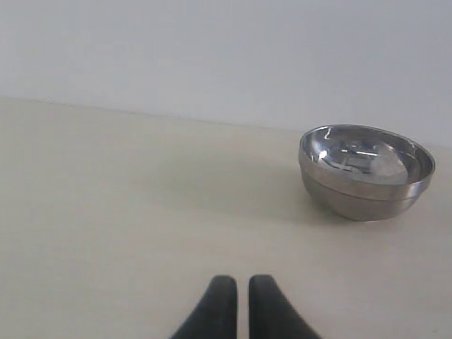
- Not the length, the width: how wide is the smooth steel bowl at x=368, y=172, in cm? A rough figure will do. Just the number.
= 12
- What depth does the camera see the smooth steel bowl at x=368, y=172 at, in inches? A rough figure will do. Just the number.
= 20
